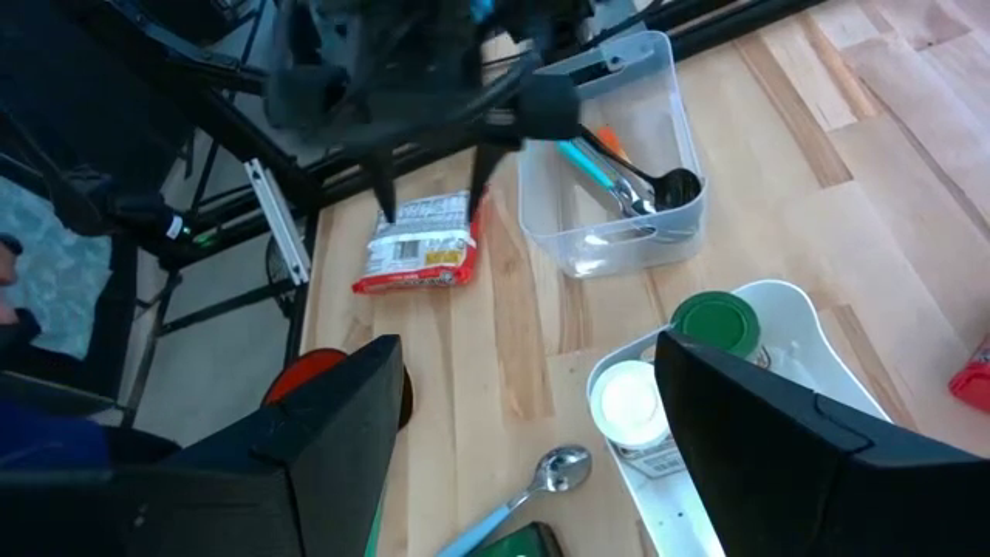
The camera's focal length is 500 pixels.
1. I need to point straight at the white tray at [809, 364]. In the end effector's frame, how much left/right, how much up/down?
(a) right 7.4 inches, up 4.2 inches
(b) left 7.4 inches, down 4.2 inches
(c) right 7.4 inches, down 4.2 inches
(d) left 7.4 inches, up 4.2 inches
c
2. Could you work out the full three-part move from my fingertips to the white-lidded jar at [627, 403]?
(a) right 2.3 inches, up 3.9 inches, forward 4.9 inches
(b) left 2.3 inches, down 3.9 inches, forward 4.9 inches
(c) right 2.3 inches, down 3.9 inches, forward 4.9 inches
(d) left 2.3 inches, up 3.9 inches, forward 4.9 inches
c
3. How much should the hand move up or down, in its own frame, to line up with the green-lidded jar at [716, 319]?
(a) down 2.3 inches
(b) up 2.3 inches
a
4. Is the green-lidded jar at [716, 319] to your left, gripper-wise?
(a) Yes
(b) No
b
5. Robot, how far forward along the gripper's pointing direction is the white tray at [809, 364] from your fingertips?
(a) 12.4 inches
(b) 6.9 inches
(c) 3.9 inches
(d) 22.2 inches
b
